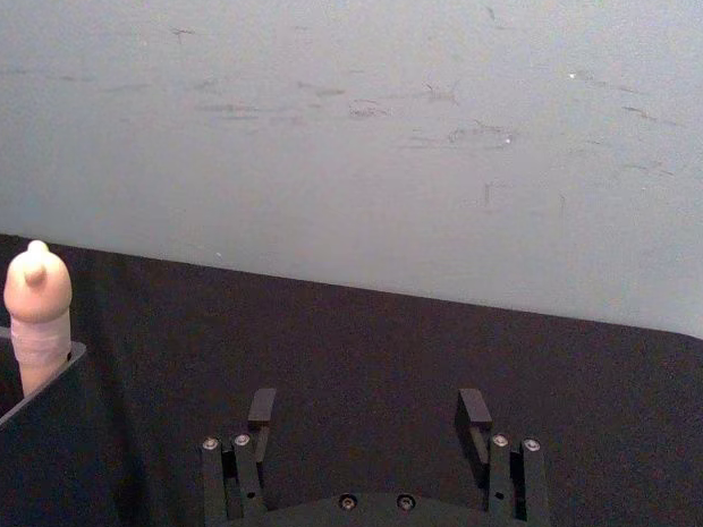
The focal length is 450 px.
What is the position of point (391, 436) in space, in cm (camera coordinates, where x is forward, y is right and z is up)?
(28.9, 2.6, -11.2)

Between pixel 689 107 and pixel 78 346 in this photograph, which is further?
pixel 689 107

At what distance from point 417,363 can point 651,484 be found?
162 mm

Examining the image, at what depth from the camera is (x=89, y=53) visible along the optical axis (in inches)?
15.49

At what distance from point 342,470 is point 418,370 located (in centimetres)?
10.4

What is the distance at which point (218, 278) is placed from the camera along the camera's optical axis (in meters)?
0.439

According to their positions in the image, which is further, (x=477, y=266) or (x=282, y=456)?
(x=477, y=266)

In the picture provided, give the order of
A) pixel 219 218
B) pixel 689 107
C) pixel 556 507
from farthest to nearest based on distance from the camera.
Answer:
pixel 219 218 > pixel 689 107 > pixel 556 507

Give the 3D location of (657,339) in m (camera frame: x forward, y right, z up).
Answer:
(0.387, 0.265, -0.066)

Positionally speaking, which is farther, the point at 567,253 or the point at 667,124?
the point at 567,253

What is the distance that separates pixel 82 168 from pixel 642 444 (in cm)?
53.7

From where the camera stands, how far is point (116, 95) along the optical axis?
0.407 meters

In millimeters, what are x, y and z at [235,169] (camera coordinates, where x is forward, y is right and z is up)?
(418, -109, 88)

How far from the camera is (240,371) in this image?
33.0 centimetres

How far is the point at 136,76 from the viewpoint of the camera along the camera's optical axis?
1.295 feet

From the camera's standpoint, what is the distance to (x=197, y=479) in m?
0.257

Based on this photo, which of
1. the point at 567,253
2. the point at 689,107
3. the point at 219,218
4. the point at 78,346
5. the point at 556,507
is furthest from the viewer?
the point at 219,218

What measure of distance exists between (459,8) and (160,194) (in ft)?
1.050

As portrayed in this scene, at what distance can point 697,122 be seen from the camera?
1.089 feet

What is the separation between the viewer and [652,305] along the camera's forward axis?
40.5 centimetres

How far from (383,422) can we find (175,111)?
32.3 centimetres

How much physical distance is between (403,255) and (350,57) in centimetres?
17.9

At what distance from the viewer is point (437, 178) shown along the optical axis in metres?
0.387
